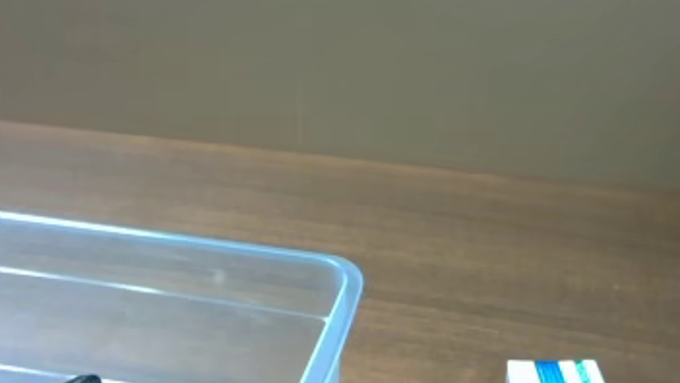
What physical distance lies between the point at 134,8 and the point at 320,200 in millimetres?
269

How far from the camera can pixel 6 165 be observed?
640mm

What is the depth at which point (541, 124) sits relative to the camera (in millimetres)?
586

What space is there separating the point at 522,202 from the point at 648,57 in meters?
0.17

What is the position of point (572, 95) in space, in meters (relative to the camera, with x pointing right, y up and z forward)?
(0.218, 0.090, 0.565)

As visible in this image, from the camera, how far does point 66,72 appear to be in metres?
0.69

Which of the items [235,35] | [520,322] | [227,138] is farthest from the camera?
[227,138]

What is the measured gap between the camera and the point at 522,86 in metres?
0.57

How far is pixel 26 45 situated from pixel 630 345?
0.64 m

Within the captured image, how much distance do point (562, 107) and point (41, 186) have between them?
47.9 centimetres

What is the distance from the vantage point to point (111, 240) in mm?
308

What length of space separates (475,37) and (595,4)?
0.361 ft

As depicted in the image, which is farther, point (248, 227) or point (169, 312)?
point (248, 227)

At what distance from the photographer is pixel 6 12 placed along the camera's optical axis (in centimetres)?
67.9

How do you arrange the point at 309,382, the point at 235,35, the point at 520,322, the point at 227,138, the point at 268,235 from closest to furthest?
the point at 309,382 → the point at 520,322 → the point at 268,235 → the point at 235,35 → the point at 227,138

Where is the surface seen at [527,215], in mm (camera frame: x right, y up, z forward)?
(168, -22, 544)

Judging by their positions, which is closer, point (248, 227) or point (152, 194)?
point (248, 227)

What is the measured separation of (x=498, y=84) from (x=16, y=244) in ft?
1.36

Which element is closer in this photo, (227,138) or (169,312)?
(169,312)

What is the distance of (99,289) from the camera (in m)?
0.33

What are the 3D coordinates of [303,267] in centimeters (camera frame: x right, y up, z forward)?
(-1.4, -3.2, 26.8)

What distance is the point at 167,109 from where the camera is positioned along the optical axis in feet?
2.24

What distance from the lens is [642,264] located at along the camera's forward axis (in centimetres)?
47.4
